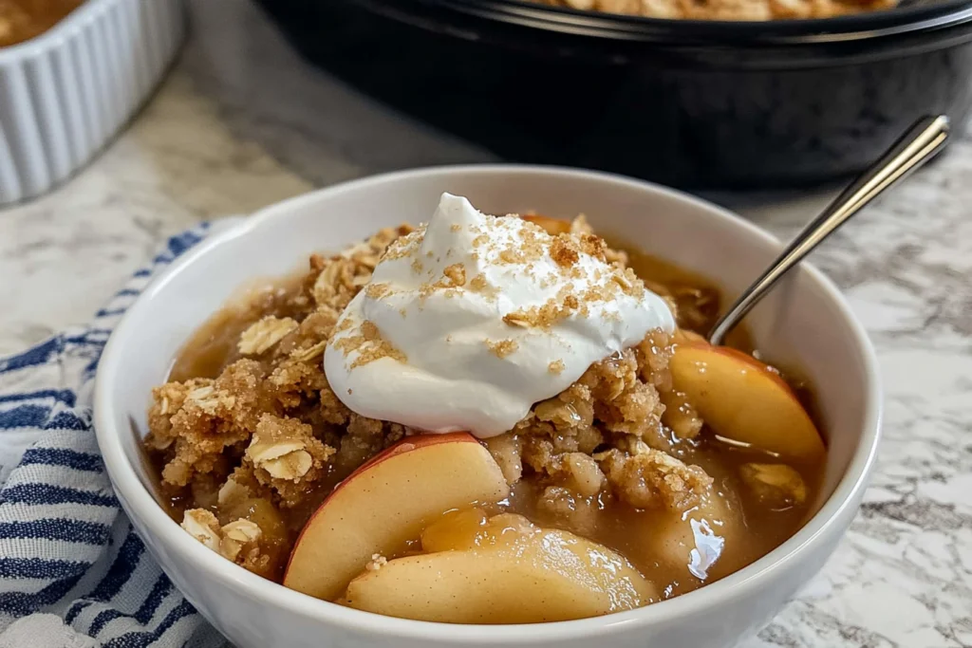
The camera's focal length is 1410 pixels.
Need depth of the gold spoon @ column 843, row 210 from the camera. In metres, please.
Estimated at 0.333 metres.

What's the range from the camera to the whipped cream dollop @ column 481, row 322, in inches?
Close to 10.7 inches.

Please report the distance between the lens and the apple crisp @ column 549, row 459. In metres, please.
0.278 metres or so.

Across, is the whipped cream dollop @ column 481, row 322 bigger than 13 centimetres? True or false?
false

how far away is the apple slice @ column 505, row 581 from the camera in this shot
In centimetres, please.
Somewhere near 25.2 centimetres.

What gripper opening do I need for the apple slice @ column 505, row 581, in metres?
Maybe 0.019 metres.

